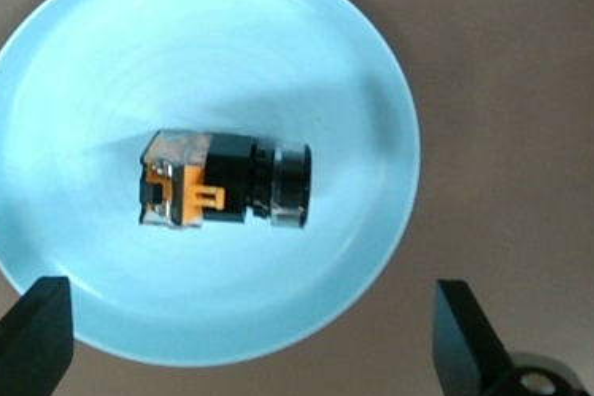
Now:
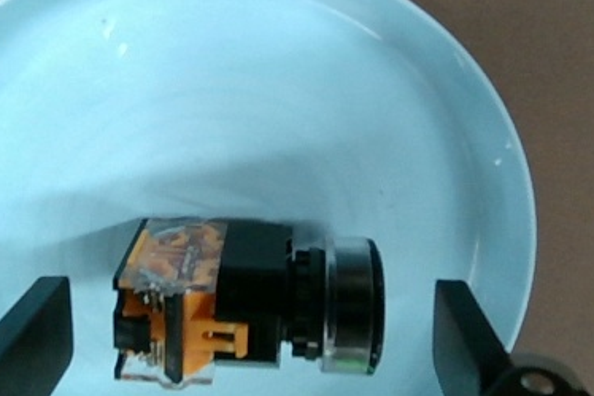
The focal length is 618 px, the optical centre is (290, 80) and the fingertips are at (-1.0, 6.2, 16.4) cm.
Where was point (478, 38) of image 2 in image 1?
[386, 16]
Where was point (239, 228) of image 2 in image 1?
[220, 136]
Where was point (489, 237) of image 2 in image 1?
[390, 153]
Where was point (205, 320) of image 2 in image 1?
[197, 185]
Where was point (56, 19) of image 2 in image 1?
out of view
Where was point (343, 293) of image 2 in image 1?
[285, 175]
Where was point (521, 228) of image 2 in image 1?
[409, 145]
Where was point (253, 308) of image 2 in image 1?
[228, 177]
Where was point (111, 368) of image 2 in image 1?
[137, 216]
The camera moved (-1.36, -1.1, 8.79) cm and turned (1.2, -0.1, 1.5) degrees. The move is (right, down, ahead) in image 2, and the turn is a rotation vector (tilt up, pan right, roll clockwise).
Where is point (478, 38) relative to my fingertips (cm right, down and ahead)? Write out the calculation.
Match in image 1: (386, 16)
Lens distortion: small
Without the rotation = (386, 16) rotated by (-1.2, 0.1, -1.5) degrees = (385, 27)
Disparity in x = 385 - 478 = -93 px
Pixels from centre = 385 - 290 = 95 px
Depth = (focal length * move right - pixels from centre * move ahead) / disparity = (618 * (-1.36) - 95 * 8.79) / (-93) = (-840.48 - 835.05) / (-93) = -1675.53 / (-93) = 18.0 cm
Right of the camera = (x - centre x) * depth / focal length = (478 - 290) * 18.0 / 618 = 5.5 cm
Down from the camera = (y - centre y) * depth / focal length = (38 - 80) * 18.0 / 618 = -1.2 cm
Offset = (right, down, depth) - fingertips = (5.5, -1.2, 18.0) - (-1.0, 6.2, 16.4) = (6.5, -7.4, 1.6) cm
Between the fingers? no
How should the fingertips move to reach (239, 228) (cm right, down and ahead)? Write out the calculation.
Match in image 1: (220, 136)
Lens distortion: small
Without the rotation = (220, 136) rotated by (-1.2, 0.1, -1.5) degrees = (223, 151)
Disparity in y = 151 - 228 = -77 px
Pixels from centre = 151 - 80 = 71 px
Depth = (focal length * move down - pixels from centre * move ahead) / disparity = (618 * (-1.1) - 71 * 8.79) / (-77) = (-679.8 - 624.09) / (-77) = -1303.89 / (-77) = 16.9 cm
Right of the camera = (x - centre x) * depth / focal length = (239 - 290) * 16.9 / 618 = -1.4 cm
Down from the camera = (y - centre y) * depth / focal length = (228 - 80) * 16.9 / 618 = 4.0 cm
Offset = (right, down, depth) - fingertips = (-1.4, 4.0, 16.9) - (-1.0, 6.2, 16.4) = (-0.4, -2.2, 0.5) cm
Between the fingers? no
